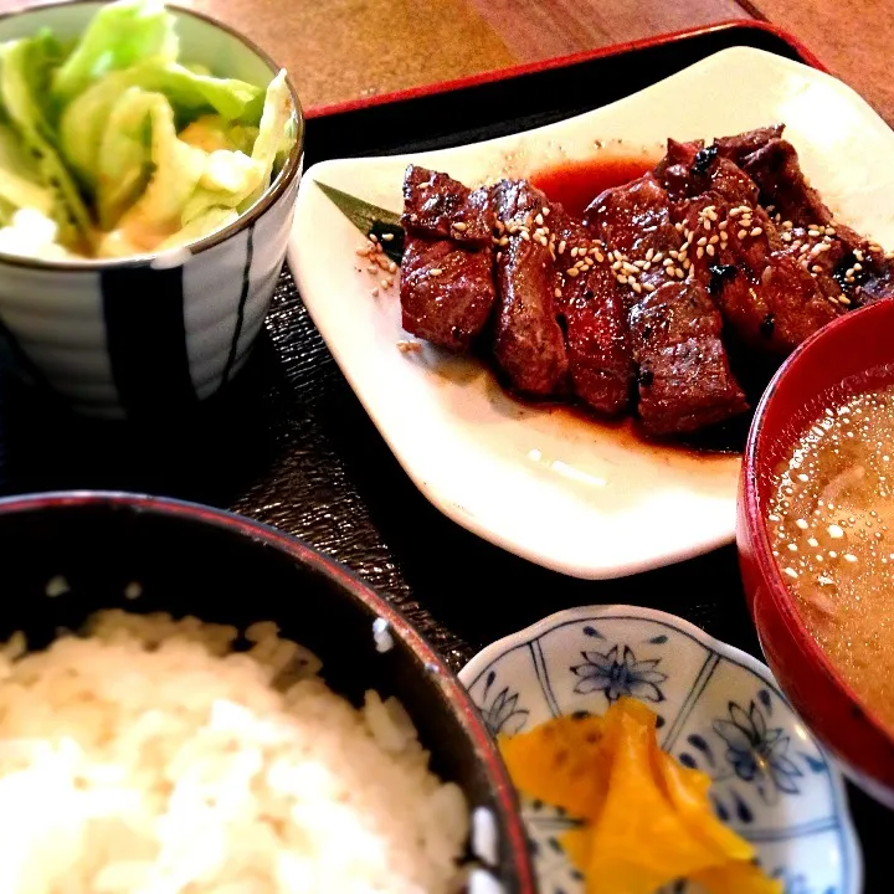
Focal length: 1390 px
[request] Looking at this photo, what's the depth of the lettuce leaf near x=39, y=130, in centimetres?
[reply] 29.8 cm
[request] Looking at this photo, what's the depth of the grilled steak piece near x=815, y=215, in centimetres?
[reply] 38.3 cm
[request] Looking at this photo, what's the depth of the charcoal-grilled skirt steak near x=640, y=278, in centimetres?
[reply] 36.4 cm
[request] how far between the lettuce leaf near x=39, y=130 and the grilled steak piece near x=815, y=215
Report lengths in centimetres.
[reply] 20.6 cm
